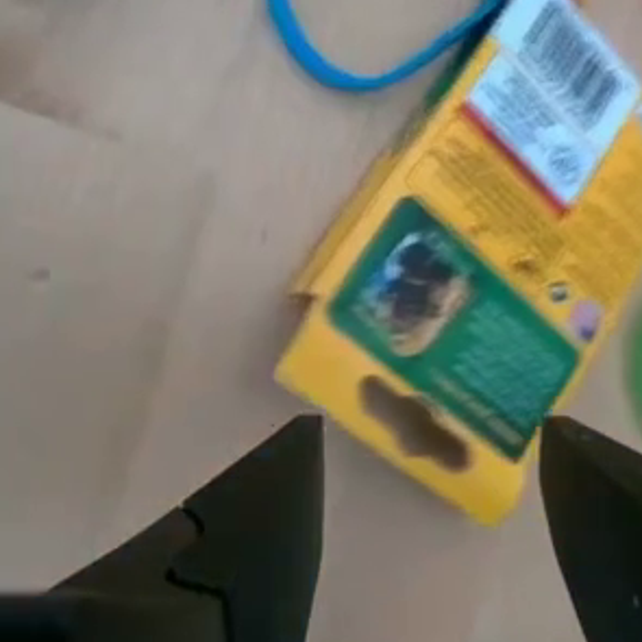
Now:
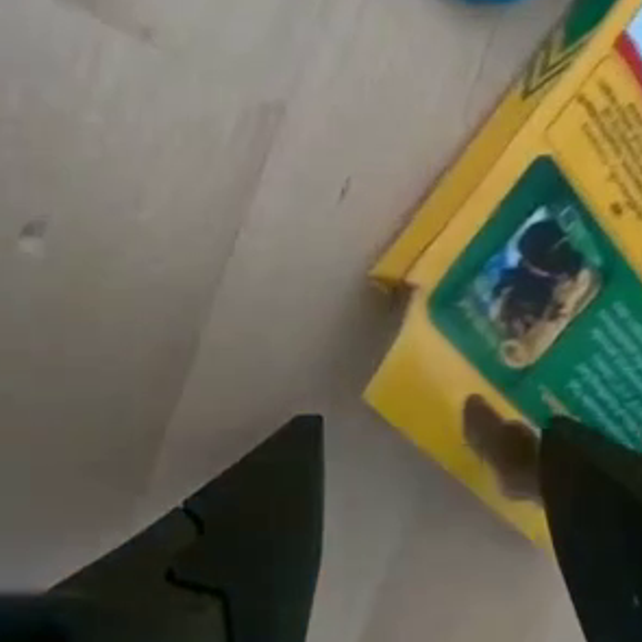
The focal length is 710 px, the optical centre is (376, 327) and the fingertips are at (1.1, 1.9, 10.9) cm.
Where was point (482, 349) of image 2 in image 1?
[375, 342]
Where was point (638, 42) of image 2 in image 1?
[478, 106]
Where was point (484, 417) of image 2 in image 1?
[381, 392]
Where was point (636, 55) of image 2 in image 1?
[478, 116]
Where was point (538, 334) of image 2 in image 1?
[423, 329]
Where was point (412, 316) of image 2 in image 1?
[312, 319]
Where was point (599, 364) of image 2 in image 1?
[480, 352]
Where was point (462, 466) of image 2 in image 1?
[364, 430]
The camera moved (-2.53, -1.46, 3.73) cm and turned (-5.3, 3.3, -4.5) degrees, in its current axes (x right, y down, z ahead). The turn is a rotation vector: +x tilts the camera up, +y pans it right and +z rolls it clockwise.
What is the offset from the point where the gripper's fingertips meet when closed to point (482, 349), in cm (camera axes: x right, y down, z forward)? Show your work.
In image 1: (375, 342)
Lens distortion: small
Corrected for the turn = (375, 342) rotated by (5.3, -3.3, 4.5) degrees = (335, 275)
Disparity in x = 335 − 482 = -147 px
Pixels from centre = 335 − 376 = -41 px
Depth = (focal length × move right − pixels from centre × move ahead) ÷ disparity = (710 × (-2.53) − (-41) × 3.73) ÷ (-147) = (-1796.3 − (-152.93)) ÷ (-147) = -1643.37 ÷ (-147) = 11.2 cm
Right of the camera = (x − centre x) × depth ÷ focal length = (482 − 376) × 11.2 ÷ 710 = 1.7 cm
Down from the camera = (y − centre y) × depth ÷ focal length = (349 − 327) × 11.2 ÷ 710 = 0.3 cm
Offset = (right, down, depth) − fingertips = (1.7, 0.3, 11.2) − (1.1, 1.9, 10.9) = (0.6, -1.6, 0.3) cm
Is that point where the fingertips would close? maybe
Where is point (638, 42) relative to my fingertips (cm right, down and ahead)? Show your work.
In image 1: (478, 106)
Lens distortion: small
Corrected for the turn = (478, 106) rotated by (5.3, -3.3, 4.5) degrees = (459, 41)
Disparity in x = 459 − 638 = -179 px
Pixels from centre = 459 − 376 = 83 px
Depth = (focal length × move right − pixels from centre × move ahead) ÷ disparity = (710 × (-2.53) − 83 × 3.73) ÷ (-179) = (-1796.3 − 309.59) ÷ (-179) = -2105.89 ÷ (-179) = 11.8 cm
Right of the camera = (x − centre x) × depth ÷ focal length = (638 − 376) × 11.8 ÷ 710 = 4.4 cm
Down from the camera = (y − centre y) × depth ÷ focal length = (42 − 327) × 11.8 ÷ 710 = -4.7 cm
Offset = (right, down, depth) − fingertips = (4.4, -4.7, 11.8) − (1.1, 1.9, 10.9) = (3.3, -6.6, 0.9) cm
Is that point where the fingertips would close? no
